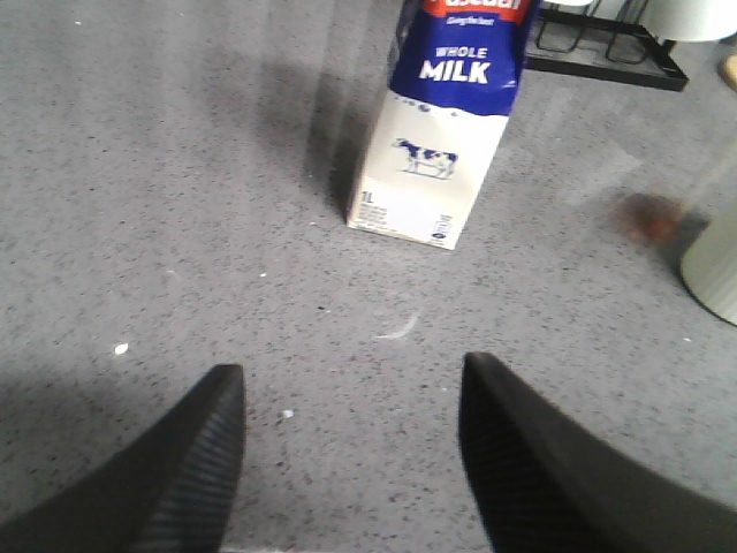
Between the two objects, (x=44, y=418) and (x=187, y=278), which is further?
(x=187, y=278)

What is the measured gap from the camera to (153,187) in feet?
1.21

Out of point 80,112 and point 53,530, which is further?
point 80,112

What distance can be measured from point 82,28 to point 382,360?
15.32 inches

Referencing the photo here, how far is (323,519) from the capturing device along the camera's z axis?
0.820ft

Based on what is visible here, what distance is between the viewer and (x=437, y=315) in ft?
1.11

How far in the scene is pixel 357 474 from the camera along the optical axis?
0.27 metres

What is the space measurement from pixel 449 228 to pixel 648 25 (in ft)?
1.31

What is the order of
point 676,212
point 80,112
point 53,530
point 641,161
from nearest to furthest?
point 53,530 → point 80,112 → point 676,212 → point 641,161

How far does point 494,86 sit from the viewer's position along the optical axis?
0.29 meters

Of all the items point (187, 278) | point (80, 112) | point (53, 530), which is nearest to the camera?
point (53, 530)

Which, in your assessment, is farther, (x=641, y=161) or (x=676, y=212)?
(x=641, y=161)

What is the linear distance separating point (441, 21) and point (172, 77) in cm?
27.2

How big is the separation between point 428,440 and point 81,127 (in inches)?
12.30

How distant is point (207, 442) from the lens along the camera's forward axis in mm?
88

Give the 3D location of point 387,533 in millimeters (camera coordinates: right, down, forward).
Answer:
(8, 125, 251)

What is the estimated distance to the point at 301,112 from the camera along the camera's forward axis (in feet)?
1.50

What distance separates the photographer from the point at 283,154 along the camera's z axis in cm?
41.7

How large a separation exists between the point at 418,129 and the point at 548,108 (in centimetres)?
28.7

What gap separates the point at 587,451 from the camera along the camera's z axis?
78 mm

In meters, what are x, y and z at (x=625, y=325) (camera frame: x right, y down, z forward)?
(0.166, 0.048, 0.367)

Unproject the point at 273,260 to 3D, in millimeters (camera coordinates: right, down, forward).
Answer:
(-58, 6, 345)

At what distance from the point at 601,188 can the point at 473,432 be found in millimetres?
413
